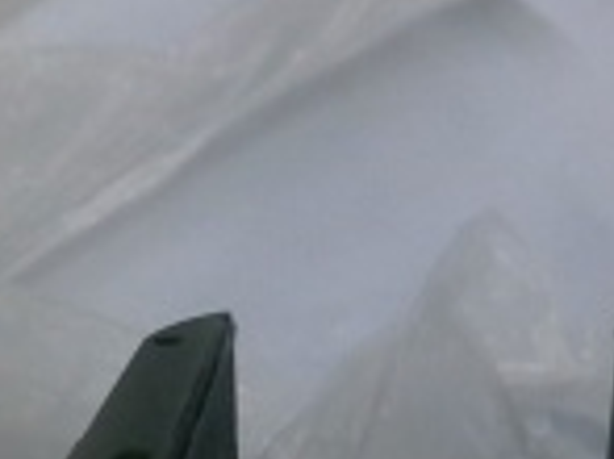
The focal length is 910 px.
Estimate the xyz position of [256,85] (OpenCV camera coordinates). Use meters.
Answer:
(-0.010, -0.030, 0.197)

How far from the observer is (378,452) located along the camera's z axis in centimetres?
14.9

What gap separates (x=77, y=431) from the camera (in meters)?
0.165

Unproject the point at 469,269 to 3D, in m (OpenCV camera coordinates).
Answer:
(0.030, 0.007, 0.166)

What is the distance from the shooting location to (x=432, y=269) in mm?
168

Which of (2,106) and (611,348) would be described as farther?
(2,106)

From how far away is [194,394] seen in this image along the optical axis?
0.279 ft

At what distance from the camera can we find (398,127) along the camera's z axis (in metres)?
0.185

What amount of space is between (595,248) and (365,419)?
0.052 metres

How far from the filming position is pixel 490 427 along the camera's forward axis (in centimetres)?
14.6

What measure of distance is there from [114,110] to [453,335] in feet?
0.294

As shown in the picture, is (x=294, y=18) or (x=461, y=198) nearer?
(x=461, y=198)

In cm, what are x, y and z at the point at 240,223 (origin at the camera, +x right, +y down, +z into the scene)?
(-1.3, -0.1, 18.1)

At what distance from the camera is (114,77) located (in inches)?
8.05

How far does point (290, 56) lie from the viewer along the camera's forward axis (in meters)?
0.199

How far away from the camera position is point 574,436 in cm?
14.2

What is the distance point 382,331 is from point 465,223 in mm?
27

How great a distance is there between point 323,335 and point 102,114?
0.073 meters

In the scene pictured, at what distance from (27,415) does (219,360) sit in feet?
0.292

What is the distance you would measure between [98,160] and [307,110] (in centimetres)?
4.5
